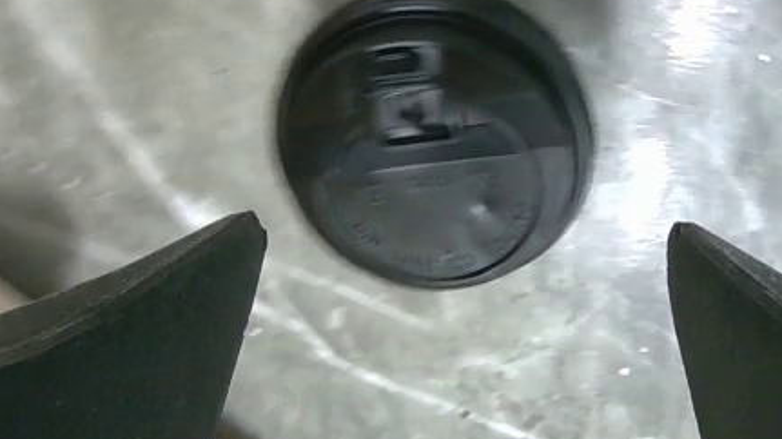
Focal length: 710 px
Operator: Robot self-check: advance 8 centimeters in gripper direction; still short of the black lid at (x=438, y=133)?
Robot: no
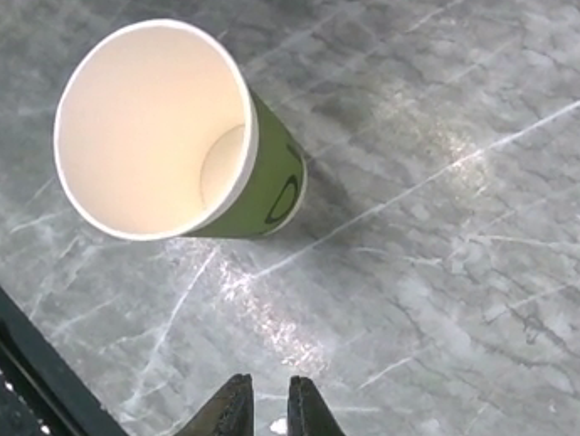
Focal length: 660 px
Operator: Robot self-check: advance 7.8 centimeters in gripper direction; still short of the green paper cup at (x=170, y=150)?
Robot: yes
